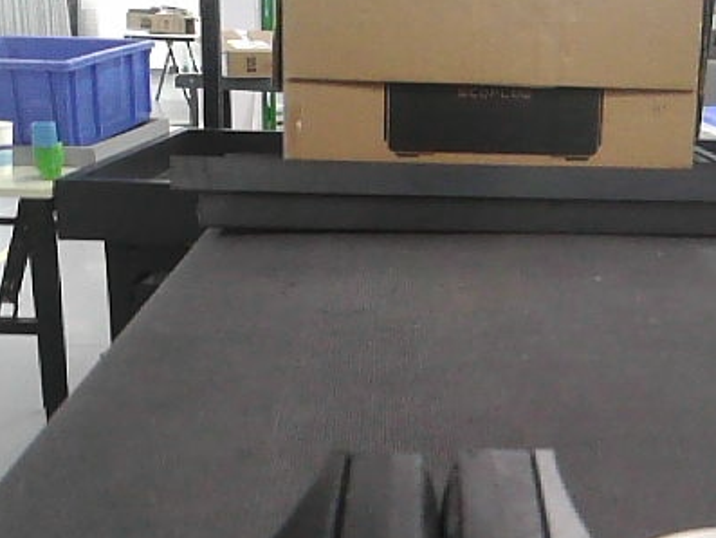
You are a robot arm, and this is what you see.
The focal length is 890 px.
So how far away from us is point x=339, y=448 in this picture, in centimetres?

Around 51.4 cm.

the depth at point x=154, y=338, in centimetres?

It's roughly 69.1 cm from the lens.

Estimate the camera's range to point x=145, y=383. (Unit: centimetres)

Estimated at 61.0 cm.

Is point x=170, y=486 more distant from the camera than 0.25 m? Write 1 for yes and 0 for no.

1

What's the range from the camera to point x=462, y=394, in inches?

The depth is 22.8 in.

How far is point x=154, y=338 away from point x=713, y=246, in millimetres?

approx 592 mm

